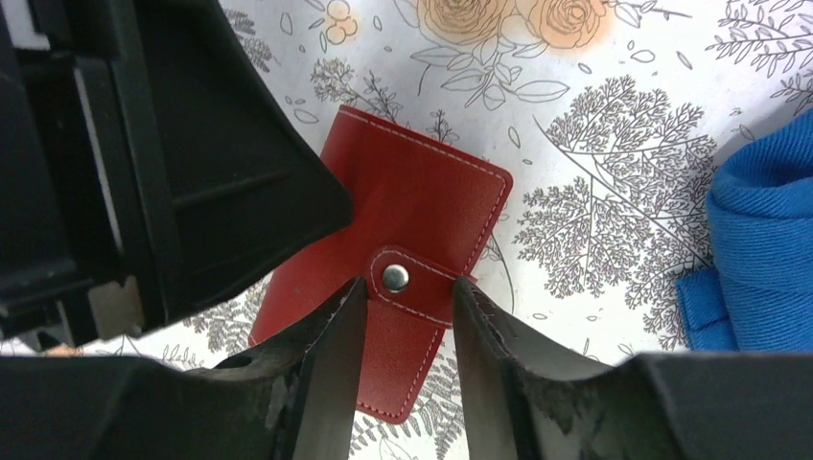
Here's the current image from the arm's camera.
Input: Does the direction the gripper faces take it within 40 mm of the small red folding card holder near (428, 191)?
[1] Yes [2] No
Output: [1]
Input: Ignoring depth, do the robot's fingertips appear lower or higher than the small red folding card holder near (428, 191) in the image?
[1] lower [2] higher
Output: [1]
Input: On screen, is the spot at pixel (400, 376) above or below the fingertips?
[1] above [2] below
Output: [2]
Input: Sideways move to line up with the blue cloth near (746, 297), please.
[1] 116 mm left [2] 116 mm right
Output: [2]
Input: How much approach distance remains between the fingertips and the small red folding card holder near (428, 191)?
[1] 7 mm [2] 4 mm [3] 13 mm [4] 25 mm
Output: [4]
